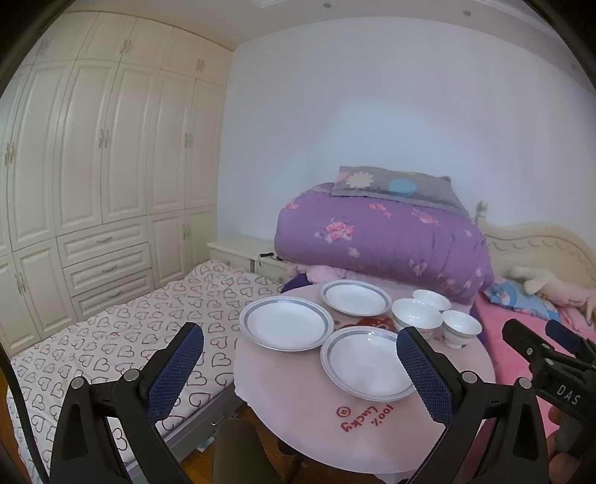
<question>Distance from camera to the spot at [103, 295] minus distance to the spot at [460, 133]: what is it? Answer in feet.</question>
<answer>0.7 ft.</answer>
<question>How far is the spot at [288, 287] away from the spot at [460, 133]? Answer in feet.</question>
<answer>4.8 ft.</answer>
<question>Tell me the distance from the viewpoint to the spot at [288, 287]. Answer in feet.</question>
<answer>3.4 ft.</answer>
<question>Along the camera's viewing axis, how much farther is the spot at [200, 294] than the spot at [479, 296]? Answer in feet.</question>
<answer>1.3 ft.</answer>
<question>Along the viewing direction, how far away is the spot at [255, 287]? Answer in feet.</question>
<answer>5.0 ft.</answer>
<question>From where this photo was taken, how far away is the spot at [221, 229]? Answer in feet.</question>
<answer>7.6 ft.</answer>
